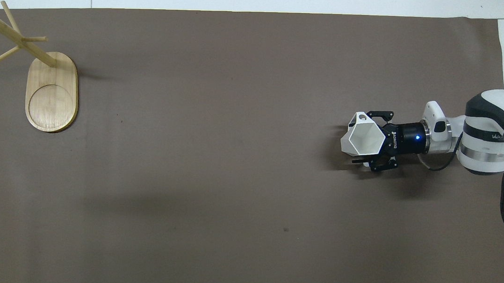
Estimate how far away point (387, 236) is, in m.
0.838
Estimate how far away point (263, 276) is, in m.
0.826
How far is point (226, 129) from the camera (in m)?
0.858
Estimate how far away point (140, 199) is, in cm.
84.3
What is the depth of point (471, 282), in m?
0.825
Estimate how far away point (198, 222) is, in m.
0.837
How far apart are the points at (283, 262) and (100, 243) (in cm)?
48.2
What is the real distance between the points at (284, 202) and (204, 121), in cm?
30.7
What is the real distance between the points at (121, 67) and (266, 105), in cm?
41.1
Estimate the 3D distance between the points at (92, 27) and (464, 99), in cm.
104.0
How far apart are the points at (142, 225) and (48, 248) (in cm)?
24.3
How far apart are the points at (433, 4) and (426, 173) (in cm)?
47.5
